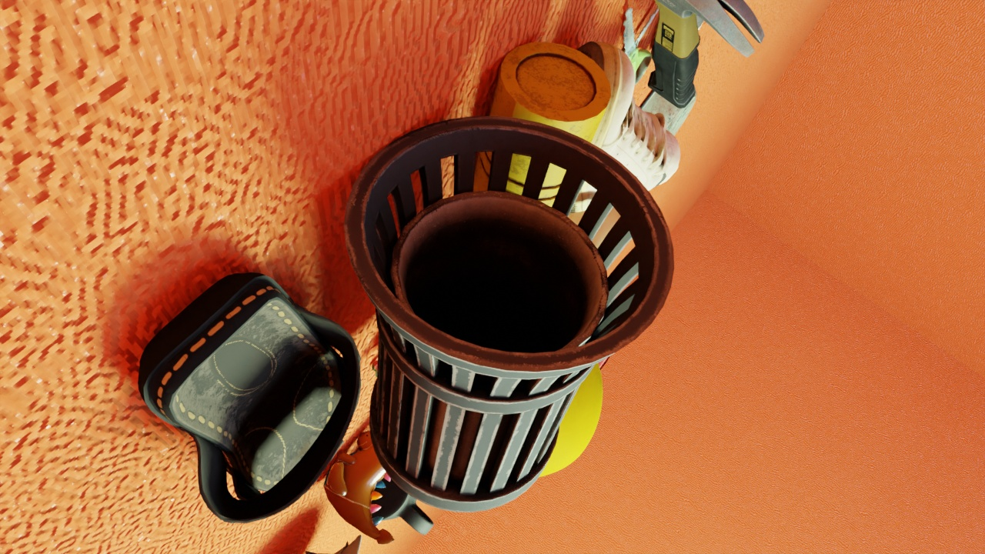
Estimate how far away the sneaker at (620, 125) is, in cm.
58.2
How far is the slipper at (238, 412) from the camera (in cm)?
40.4
